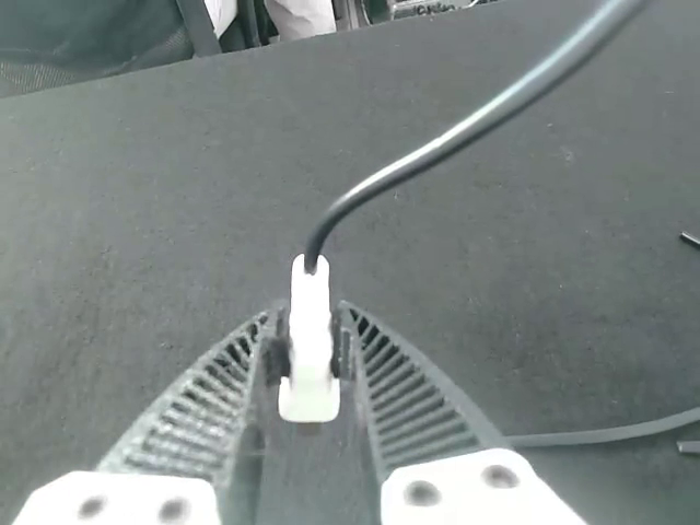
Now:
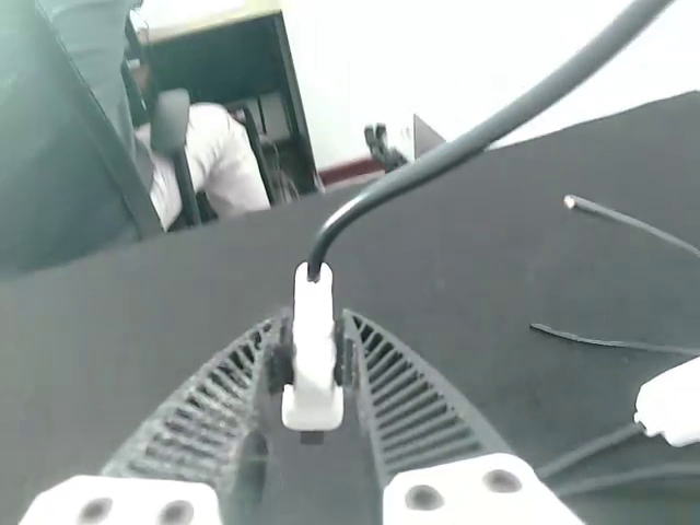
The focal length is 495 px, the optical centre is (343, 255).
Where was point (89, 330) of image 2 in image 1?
[152, 173]
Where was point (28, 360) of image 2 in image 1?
[89, 198]
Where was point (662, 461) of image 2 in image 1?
out of view
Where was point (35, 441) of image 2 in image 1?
[99, 291]
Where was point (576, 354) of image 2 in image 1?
out of view
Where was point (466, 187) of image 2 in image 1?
[623, 42]
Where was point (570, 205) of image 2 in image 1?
out of view
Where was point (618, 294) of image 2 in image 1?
out of view
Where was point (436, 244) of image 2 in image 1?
[575, 118]
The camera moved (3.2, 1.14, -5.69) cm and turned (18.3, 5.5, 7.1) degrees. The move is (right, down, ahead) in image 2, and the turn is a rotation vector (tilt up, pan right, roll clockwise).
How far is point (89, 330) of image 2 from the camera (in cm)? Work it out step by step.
Match in image 1: (152, 173)
Lens distortion: small
Corrected for the turn = (152, 173) rotated by (-18.3, -5.5, -7.1) degrees = (94, 361)
Disparity in y = 361 - 330 = 31 px
Pixels from centre = 361 - 255 = 106 px
Depth = (focal length * move down - pixels from centre * move ahead) / disparity = (495 * 1.14 - 106 * (-5.69)) / 31 = (564.3 - (-603.14)) / 31 = 1167.44 / 31 = 37.7 cm
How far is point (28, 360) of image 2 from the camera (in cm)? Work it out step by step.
Match in image 1: (89, 198)
Lens distortion: small
Corrected for the turn = (89, 198) rotated by (-18.3, -5.5, -7.1) degrees = (22, 397)
Disparity in y = 397 - 360 = 37 px
Pixels from centre = 397 - 255 = 142 px
Depth = (focal length * move down - pixels from centre * move ahead) / disparity = (495 * 1.14 - 142 * (-5.69)) / 37 = (564.3 - (-807.98)) / 37 = 1372.28 / 37 = 37.1 cm
